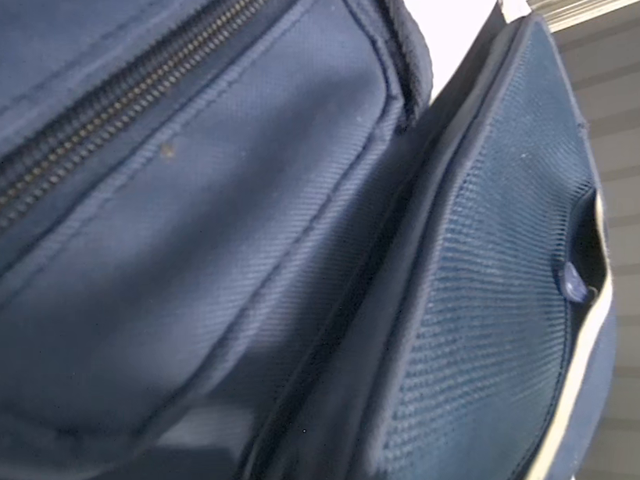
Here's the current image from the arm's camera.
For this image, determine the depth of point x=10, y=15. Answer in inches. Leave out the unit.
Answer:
2.9
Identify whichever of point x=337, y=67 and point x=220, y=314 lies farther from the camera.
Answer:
point x=337, y=67
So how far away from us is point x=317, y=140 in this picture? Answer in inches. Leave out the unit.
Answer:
4.5
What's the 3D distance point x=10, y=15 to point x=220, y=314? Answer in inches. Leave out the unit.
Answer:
2.1
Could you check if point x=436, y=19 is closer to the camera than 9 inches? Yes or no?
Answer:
Yes.
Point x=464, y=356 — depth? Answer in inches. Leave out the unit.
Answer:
5.3
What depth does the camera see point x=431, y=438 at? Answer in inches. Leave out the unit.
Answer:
4.6
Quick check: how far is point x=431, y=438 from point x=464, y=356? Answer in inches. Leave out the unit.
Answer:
1.0
